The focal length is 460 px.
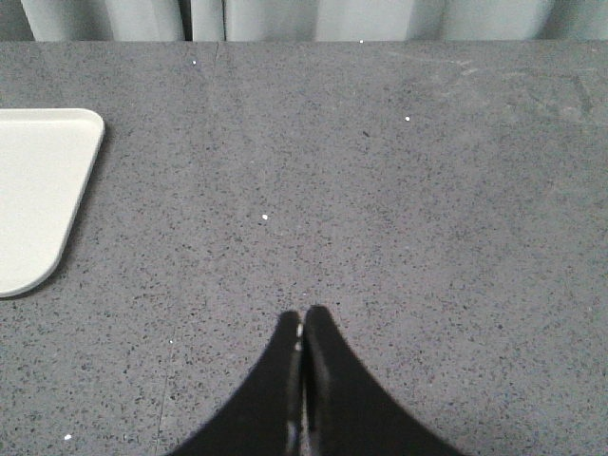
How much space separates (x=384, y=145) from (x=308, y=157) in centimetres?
7.9

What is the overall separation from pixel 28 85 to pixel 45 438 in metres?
0.404

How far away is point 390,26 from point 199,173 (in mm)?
338

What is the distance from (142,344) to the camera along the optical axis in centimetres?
32.3

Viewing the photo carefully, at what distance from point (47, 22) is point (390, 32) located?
43.2cm

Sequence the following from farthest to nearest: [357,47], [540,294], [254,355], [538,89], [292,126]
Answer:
1. [357,47]
2. [538,89]
3. [292,126]
4. [540,294]
5. [254,355]

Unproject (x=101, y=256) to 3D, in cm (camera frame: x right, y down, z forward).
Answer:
(-16.4, 3.0, 37.2)

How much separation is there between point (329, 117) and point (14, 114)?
320 millimetres

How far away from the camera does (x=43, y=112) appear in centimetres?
47.4

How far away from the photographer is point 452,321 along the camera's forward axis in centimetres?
33.9

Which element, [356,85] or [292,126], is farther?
[356,85]

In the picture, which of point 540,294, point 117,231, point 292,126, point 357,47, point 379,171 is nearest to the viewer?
point 540,294

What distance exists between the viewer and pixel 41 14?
22.53 inches

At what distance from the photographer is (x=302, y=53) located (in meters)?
0.582

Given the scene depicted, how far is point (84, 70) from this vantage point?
21.55 inches

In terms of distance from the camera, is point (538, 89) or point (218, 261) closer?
point (218, 261)

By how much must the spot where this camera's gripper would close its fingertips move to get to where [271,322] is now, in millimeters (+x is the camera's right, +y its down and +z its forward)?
(-27, 44, 219)

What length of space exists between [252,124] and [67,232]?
20.6cm

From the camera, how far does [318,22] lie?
0.621 m

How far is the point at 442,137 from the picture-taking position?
0.479m

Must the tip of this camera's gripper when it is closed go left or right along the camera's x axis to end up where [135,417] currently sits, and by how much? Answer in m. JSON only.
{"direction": "left", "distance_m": 0.108}

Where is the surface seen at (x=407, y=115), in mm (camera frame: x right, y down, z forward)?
(107, -111, 502)

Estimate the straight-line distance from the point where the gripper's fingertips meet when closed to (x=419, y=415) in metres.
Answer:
0.212

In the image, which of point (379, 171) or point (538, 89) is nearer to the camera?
point (379, 171)

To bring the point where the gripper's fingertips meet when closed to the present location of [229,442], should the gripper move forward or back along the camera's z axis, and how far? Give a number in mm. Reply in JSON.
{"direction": "back", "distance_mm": 54}

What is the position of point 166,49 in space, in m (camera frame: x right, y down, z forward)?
(-0.174, -0.209, 0.581)

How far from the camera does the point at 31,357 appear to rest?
31.6 cm
